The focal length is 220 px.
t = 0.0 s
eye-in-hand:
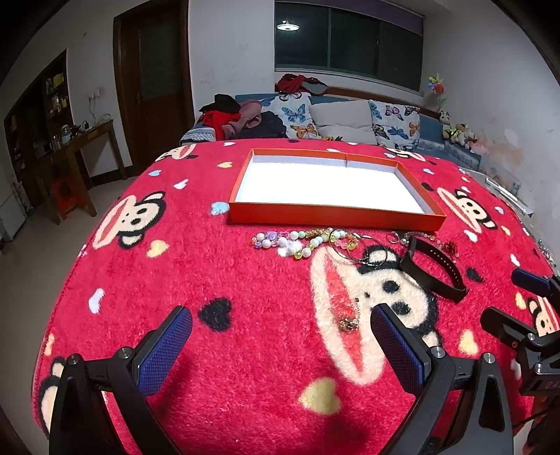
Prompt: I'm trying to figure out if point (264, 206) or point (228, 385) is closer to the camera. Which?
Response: Point (228, 385)

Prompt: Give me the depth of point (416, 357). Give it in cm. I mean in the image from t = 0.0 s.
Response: 6.1 centimetres

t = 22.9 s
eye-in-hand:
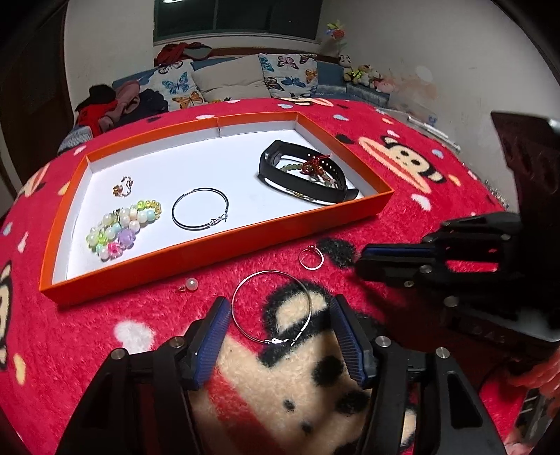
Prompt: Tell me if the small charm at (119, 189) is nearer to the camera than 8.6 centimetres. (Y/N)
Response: N

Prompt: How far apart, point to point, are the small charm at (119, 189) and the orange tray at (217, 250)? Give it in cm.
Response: 15.0 centimetres

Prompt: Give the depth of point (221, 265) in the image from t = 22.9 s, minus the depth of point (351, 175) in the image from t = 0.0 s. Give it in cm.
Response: -22.8 centimetres

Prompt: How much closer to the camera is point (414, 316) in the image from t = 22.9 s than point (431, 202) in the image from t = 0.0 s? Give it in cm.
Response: 14.6 centimetres

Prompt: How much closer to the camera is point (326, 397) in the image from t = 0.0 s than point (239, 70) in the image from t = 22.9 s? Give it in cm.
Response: 114.1 centimetres

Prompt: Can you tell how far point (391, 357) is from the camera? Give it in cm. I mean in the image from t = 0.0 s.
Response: 7.9 centimetres

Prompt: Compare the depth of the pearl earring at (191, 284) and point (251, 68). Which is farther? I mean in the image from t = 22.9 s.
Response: Point (251, 68)

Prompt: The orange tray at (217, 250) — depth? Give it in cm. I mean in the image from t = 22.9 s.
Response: 13.1 centimetres

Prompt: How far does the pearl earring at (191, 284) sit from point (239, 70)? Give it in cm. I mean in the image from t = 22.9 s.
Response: 181.8 centimetres

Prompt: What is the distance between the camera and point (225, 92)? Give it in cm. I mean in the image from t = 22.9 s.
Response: 128.9 centimetres

